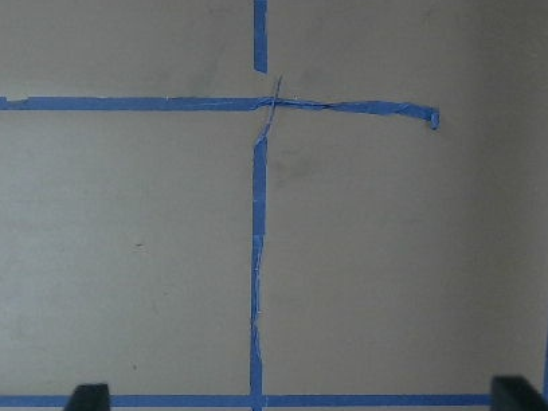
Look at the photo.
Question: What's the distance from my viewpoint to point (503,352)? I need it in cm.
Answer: About 51.9 centimeters

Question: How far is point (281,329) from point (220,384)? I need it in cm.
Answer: About 6.7 centimeters

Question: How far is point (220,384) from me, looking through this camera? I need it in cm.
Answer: About 51.4 centimeters

